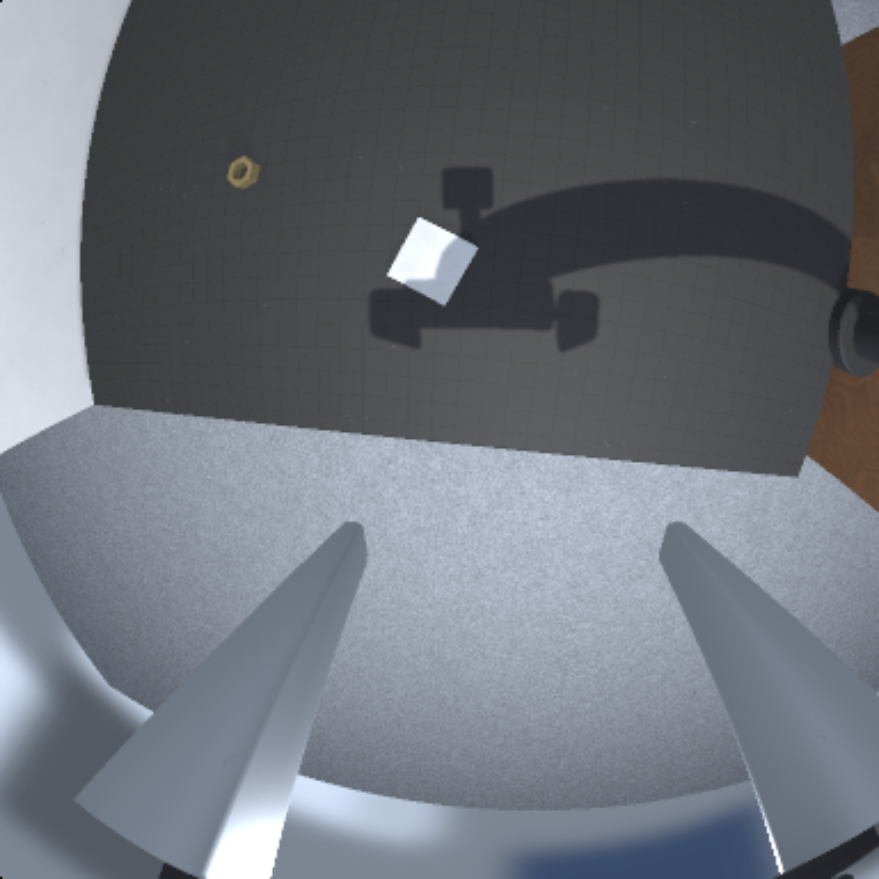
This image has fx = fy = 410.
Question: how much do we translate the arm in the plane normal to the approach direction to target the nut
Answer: 23.2 cm to the left and 20.8 cm up, roughly.

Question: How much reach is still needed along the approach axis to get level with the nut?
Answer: Estimated 22.1 cm.

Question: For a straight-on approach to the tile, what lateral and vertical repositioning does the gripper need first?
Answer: The move is 5.5 cm to the left and 9.8 cm up.

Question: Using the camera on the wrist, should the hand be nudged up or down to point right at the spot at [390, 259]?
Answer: Camera frame says up.

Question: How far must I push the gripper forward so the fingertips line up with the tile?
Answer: 21.7 cm.

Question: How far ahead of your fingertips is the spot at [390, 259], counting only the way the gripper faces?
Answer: The spot at [390, 259] is 22.3 cm ahead.

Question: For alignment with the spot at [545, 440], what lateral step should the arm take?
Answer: 4.0 cm to the right.

